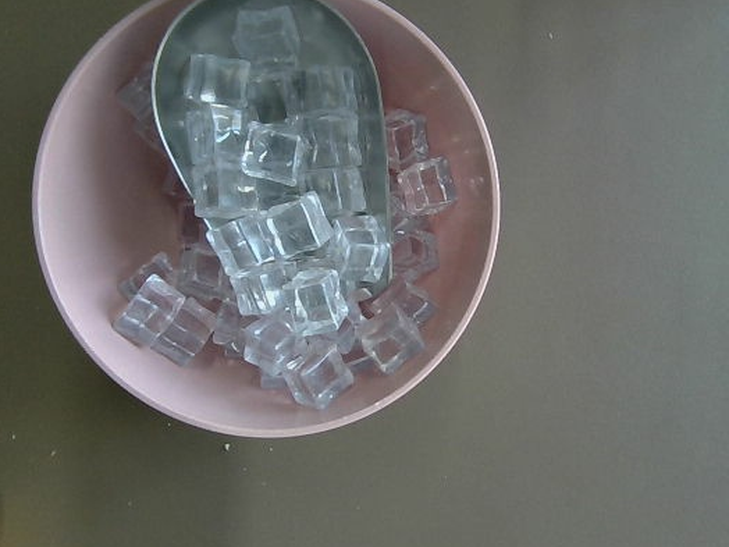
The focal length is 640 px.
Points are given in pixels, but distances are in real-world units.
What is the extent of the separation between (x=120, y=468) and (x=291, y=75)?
0.241 meters

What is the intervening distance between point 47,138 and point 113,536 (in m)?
0.230

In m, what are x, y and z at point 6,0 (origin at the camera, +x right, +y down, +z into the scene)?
(-0.202, -0.154, 0.367)

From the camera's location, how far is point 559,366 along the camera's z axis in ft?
1.246

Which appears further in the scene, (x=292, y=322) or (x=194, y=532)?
(x=194, y=532)

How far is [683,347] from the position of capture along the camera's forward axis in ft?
1.255

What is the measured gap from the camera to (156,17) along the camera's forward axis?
28.0 centimetres

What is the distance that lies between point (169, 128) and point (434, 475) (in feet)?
0.791

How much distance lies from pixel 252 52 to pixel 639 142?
9.20 inches

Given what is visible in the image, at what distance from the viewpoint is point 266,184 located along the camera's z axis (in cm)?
28.6

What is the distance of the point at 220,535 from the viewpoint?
37.2 centimetres

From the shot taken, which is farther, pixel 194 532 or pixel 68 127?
pixel 194 532

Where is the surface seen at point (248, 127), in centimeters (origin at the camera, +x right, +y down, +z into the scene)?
(-5.2, -6.5, 28.9)

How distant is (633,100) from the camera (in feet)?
1.249

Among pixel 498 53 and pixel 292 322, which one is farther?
pixel 498 53

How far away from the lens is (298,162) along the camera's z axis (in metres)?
0.284

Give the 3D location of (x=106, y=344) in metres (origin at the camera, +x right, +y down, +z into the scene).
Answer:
(-0.115, 0.032, 0.287)

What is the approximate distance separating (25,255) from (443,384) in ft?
0.821

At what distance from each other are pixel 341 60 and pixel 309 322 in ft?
0.382

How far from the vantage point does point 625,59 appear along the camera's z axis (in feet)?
1.248

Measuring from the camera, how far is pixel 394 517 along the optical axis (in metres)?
0.376
